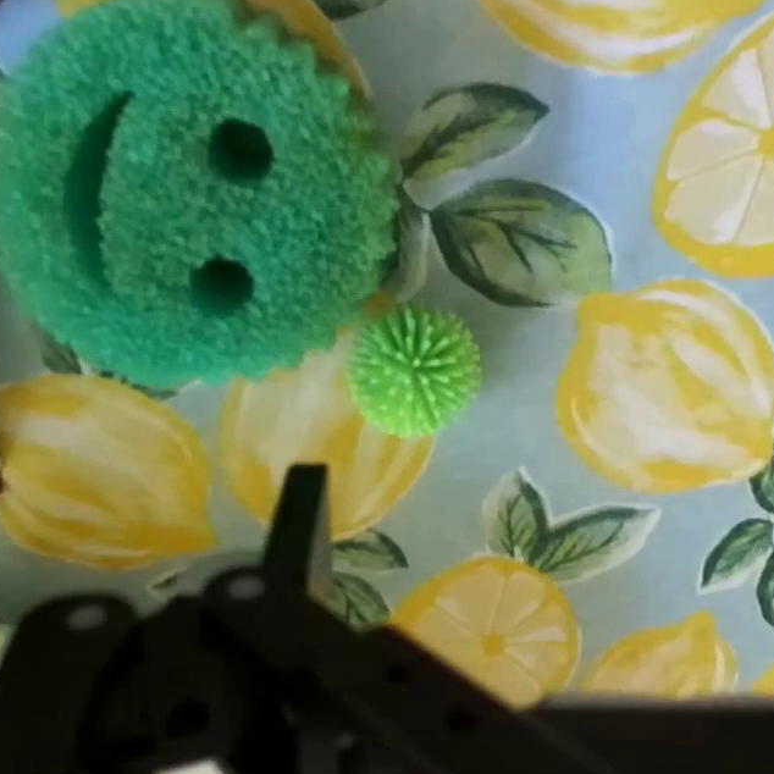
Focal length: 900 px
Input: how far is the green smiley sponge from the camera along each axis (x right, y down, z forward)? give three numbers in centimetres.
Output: [-5.9, -4.1, 21.3]
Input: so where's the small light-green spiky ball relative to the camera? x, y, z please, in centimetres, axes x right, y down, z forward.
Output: [0.3, -0.2, 24.6]
